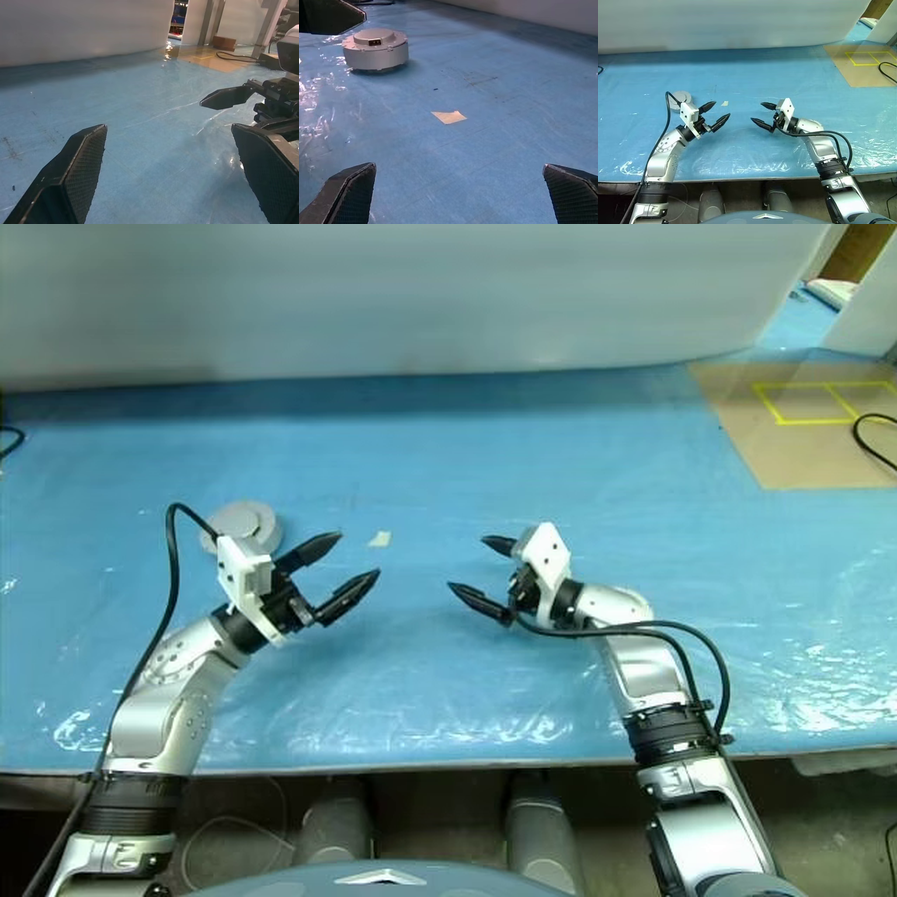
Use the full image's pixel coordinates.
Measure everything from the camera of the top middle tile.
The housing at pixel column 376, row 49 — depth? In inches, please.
12.5 in from the camera.

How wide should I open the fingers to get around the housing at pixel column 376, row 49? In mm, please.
Around 86 mm, I'd say.

